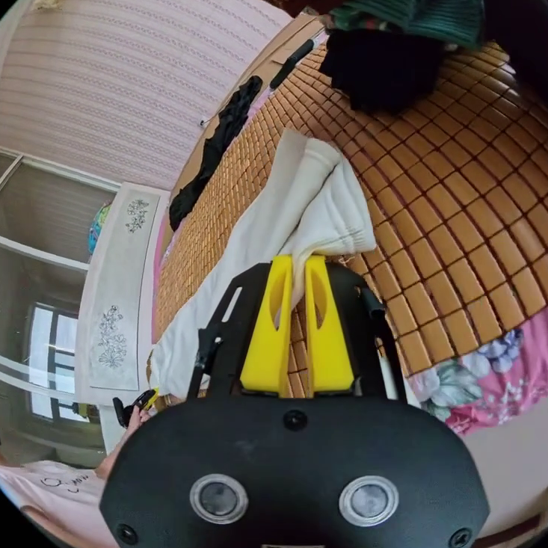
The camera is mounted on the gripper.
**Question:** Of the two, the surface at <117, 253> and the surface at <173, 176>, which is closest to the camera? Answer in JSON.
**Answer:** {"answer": "surface at <117, 253>"}

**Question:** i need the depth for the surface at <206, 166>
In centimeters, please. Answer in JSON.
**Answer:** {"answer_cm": 86.4}

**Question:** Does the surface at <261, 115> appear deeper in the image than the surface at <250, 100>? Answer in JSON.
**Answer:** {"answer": false}

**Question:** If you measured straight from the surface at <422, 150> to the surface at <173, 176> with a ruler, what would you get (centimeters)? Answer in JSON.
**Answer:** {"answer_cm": 228.7}

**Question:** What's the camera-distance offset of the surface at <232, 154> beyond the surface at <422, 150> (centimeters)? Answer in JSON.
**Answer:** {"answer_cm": 53.1}

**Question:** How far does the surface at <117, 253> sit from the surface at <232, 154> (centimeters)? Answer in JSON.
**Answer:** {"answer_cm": 139.9}

